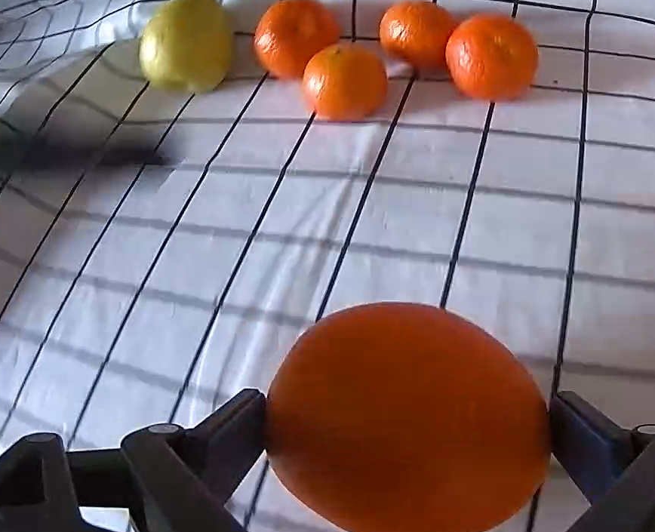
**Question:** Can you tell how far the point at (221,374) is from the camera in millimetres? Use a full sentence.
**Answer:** The camera sees the point at (221,374) at a depth of 222 millimetres.

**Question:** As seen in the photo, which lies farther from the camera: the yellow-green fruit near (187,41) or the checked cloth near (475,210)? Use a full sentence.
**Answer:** In this photo, of the yellow-green fruit near (187,41) and the checked cloth near (475,210), the more distant one is the yellow-green fruit.

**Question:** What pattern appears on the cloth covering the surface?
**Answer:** A grid of dark lines on white

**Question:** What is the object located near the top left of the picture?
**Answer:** It is a rounded, yellow-green fruit.

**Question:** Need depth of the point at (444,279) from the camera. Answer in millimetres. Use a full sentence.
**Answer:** The z-distance from the camera to the point at (444,279) is 220 millimetres.

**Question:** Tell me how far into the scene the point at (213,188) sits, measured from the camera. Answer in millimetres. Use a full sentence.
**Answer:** The point at (213,188) has a depth from the camera of 287 millimetres.

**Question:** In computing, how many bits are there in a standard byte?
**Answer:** Eight bits

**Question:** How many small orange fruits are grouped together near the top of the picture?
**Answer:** There are four small orange fruits near the top of the picture.

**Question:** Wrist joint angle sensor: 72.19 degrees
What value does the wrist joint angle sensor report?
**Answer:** The wrist joint angle sensor reports 72.19 degrees.

